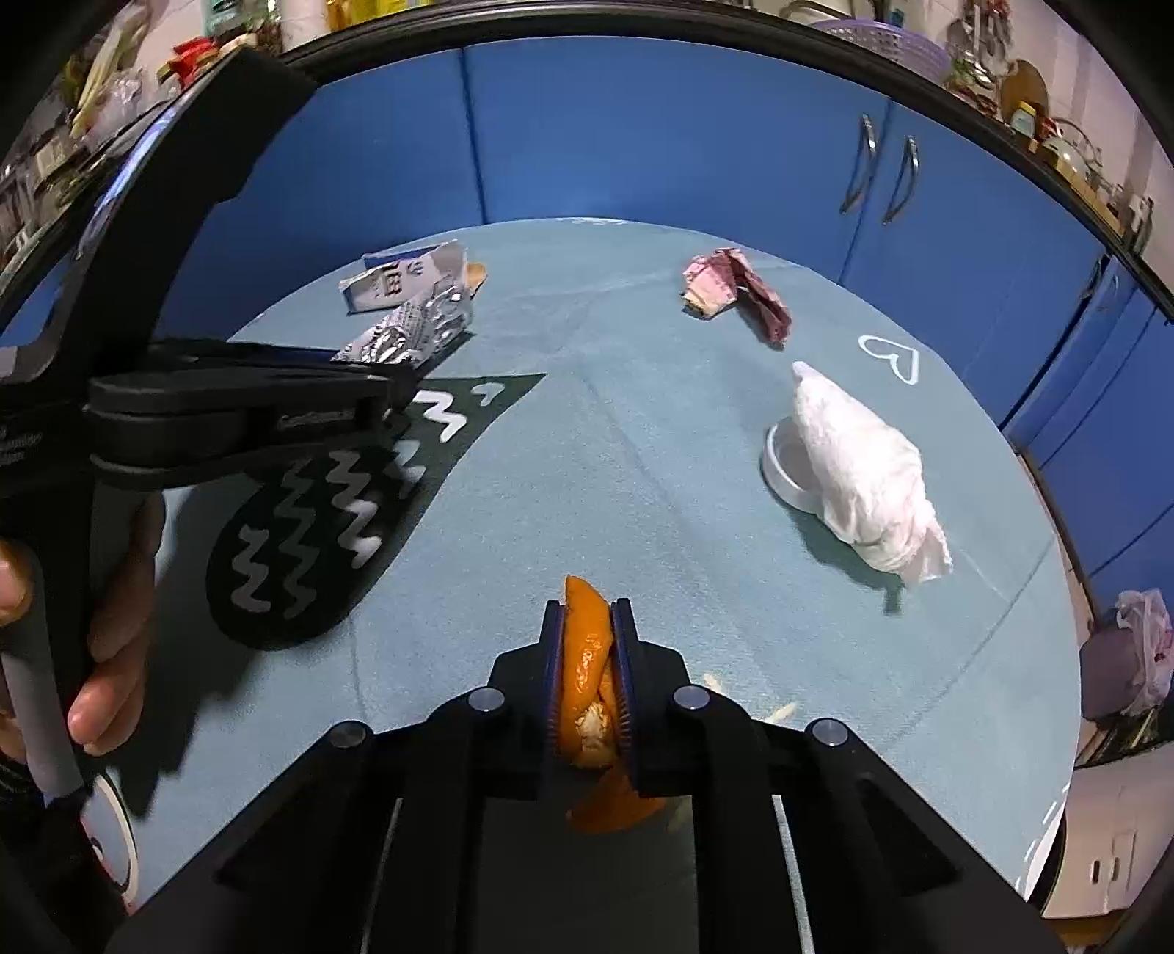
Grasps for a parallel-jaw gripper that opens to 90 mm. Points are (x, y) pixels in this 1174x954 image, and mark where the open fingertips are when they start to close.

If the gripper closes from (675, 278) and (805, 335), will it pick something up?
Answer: Yes

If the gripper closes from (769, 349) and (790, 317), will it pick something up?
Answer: Yes

